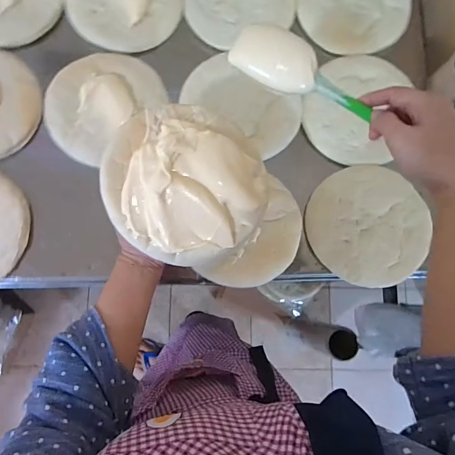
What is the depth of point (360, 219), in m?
0.585
